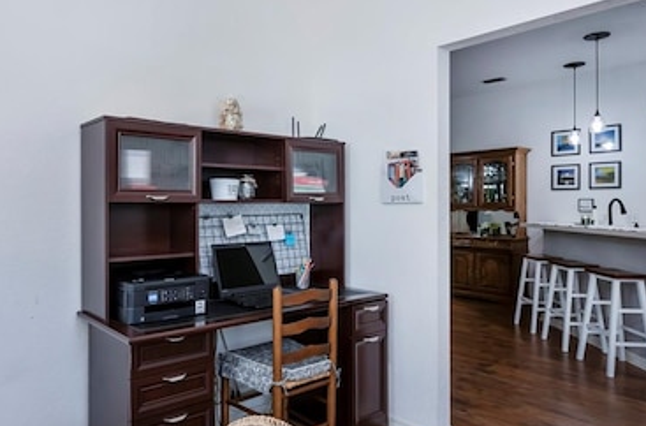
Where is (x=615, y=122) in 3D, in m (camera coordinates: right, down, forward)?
(3.32, -1.01, 6.42)

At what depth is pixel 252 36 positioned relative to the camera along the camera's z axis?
335 centimetres

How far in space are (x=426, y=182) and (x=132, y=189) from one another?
5.32ft

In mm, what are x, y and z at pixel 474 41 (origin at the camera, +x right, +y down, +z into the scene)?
(795, -910, 2964)

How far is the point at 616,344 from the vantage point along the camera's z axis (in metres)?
4.26

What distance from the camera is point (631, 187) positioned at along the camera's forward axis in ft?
20.5

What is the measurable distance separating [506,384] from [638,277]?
1.35 metres

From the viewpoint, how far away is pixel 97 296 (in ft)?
7.69

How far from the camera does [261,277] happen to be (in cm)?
307

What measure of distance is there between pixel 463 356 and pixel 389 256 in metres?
1.94

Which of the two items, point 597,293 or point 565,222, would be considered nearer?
point 597,293

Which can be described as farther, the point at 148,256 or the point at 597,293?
the point at 597,293

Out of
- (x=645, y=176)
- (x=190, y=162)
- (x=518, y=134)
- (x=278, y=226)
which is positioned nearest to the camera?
(x=190, y=162)

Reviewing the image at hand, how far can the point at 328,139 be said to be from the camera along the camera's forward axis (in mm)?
3377

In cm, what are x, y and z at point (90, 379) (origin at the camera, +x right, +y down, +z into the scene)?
(-118, 85, 247)

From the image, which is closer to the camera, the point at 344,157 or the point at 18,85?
the point at 18,85

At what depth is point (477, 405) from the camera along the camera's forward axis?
354 cm

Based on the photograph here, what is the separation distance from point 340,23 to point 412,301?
1894mm

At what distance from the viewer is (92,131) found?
7.90ft

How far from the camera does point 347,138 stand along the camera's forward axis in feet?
11.5

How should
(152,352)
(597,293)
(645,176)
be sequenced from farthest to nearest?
(645,176)
(597,293)
(152,352)

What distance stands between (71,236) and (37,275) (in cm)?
25

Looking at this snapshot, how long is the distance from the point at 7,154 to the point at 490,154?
20.7ft
